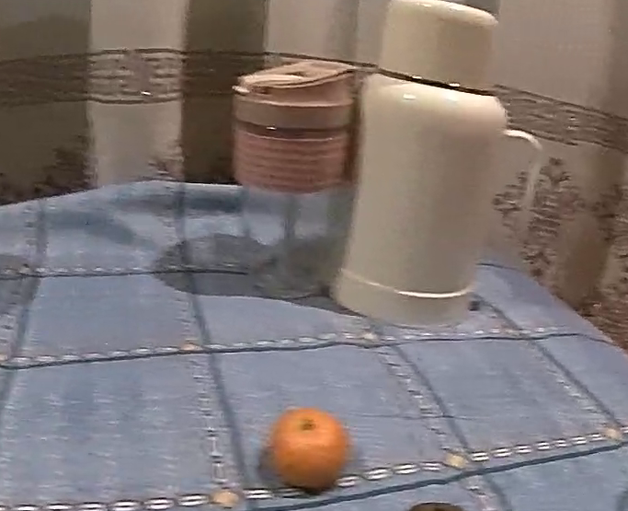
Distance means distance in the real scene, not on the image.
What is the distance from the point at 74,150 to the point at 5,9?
17.3 centimetres

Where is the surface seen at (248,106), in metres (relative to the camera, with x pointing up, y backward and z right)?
(0.106, -0.390, -0.044)

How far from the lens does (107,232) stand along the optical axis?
1.581ft

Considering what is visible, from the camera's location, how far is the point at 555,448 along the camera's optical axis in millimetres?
306

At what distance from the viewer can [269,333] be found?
15.32 inches

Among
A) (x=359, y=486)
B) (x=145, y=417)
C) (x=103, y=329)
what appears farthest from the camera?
(x=103, y=329)

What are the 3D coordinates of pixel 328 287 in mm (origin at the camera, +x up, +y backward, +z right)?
(-26, -470, 12)

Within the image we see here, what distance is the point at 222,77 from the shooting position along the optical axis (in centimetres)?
57.6

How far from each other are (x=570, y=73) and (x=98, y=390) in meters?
0.636

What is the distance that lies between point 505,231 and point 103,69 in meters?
0.497

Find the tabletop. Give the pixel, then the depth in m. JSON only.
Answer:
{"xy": [105, 420], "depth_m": 0.279}

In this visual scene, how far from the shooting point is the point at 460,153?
39.3 cm

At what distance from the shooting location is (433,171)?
0.397 metres

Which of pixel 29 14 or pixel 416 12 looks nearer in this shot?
pixel 416 12

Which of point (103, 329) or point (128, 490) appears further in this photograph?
point (103, 329)

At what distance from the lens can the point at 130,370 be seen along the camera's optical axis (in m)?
0.323

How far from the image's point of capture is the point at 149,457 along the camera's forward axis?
0.261 m

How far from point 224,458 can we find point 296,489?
0.132ft
